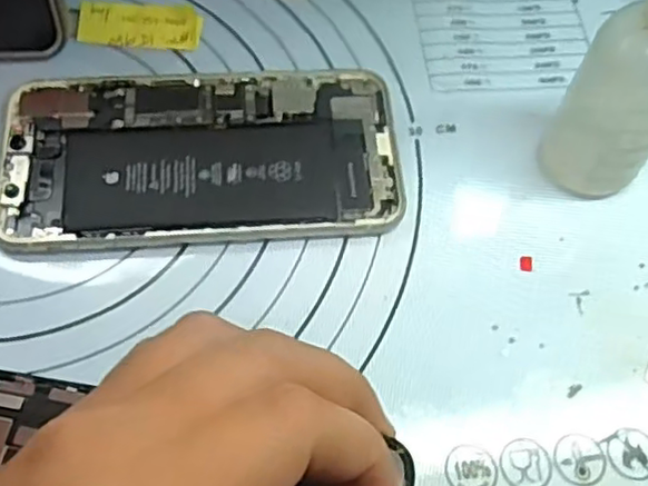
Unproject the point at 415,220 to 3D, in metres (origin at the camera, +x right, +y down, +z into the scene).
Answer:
(0.035, -0.008, 0.273)

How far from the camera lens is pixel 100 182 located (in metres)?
0.27

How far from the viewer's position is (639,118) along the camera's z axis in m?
0.24

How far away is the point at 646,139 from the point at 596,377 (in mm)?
83

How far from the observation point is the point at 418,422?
237 millimetres

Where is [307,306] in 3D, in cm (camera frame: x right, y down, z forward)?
(-0.6, 2.2, 25.6)

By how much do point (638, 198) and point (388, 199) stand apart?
0.10 m

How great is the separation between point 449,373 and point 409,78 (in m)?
0.13

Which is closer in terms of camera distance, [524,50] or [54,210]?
[54,210]

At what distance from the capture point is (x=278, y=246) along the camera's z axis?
0.873 ft

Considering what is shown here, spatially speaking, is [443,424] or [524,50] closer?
[443,424]

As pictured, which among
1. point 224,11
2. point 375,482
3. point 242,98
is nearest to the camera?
point 375,482

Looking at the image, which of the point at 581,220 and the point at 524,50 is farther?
the point at 524,50

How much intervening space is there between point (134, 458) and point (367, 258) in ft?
0.44

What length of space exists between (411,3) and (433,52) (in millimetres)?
29

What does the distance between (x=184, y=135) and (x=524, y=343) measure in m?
0.15

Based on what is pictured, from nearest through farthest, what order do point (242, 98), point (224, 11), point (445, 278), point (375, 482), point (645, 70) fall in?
1. point (375, 482)
2. point (645, 70)
3. point (445, 278)
4. point (242, 98)
5. point (224, 11)

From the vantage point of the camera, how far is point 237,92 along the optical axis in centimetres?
29.1

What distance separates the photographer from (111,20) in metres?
0.31

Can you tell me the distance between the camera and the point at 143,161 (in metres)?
0.27

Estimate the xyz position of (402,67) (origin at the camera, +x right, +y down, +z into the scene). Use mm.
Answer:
(33, -74, 307)

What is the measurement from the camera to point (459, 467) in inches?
9.09

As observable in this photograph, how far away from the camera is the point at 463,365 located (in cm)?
24.8
